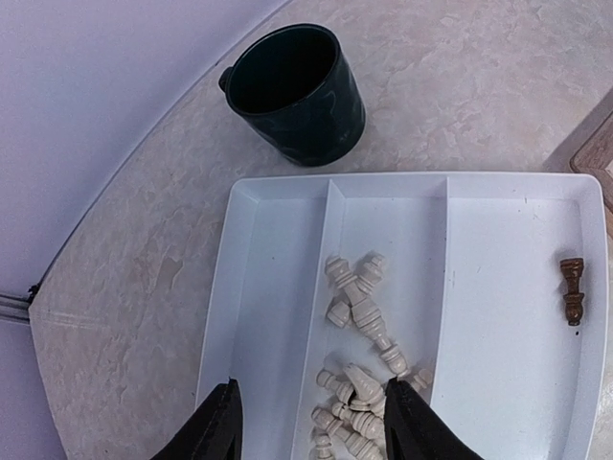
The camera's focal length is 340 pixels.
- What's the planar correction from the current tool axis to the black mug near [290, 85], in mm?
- left 15 millimeters, up 79 millimeters
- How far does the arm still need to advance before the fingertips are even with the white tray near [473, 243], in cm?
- ~12.2 centimeters
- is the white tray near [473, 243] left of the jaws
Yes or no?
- no
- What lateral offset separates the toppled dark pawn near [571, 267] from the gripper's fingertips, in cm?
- right 16.5 centimeters
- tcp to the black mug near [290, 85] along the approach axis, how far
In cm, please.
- ~23.4 centimeters
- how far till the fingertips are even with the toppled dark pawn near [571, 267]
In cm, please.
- ~7.7 centimeters
